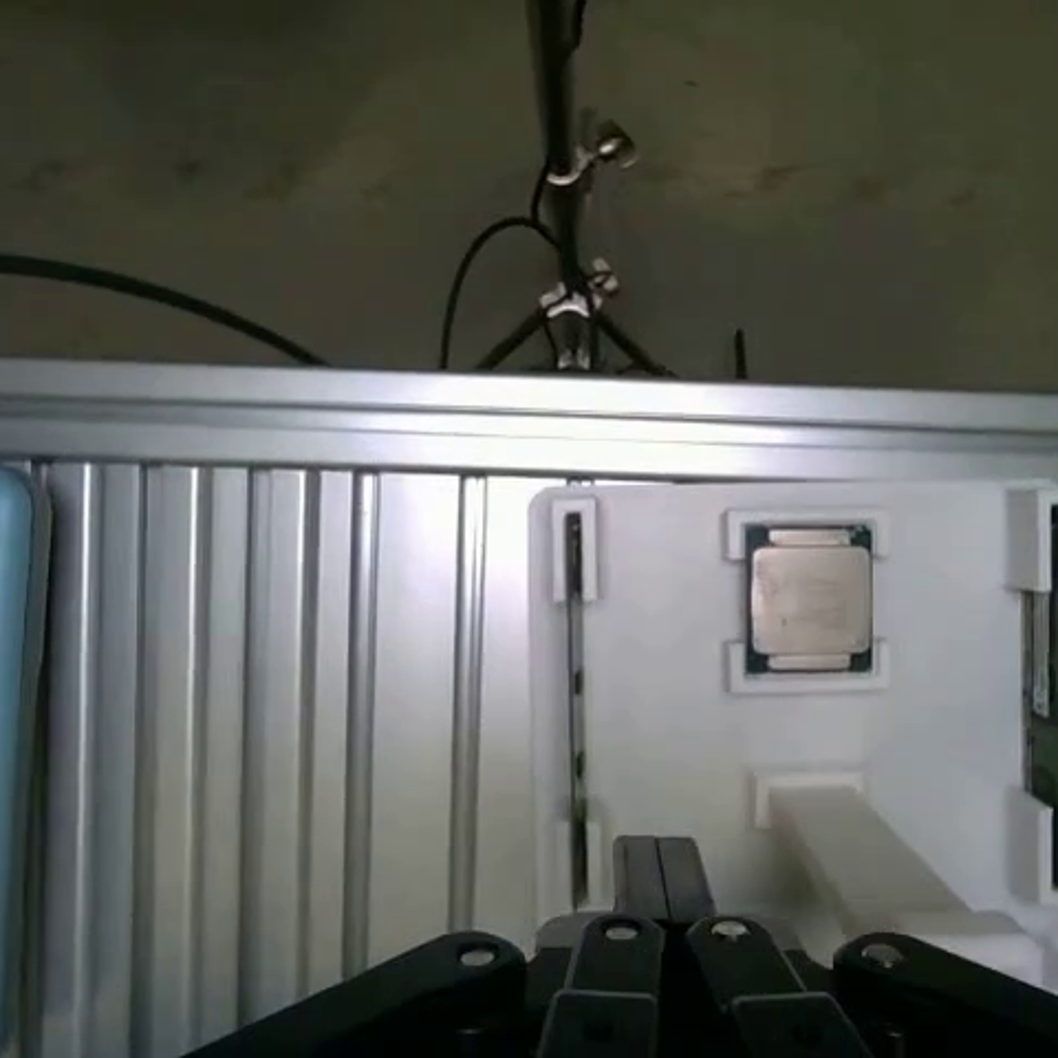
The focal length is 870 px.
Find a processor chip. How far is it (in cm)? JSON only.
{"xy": [807, 571], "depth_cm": 30.3}
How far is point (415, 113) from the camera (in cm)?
117.8
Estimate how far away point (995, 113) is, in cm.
120.1
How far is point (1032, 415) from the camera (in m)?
0.325
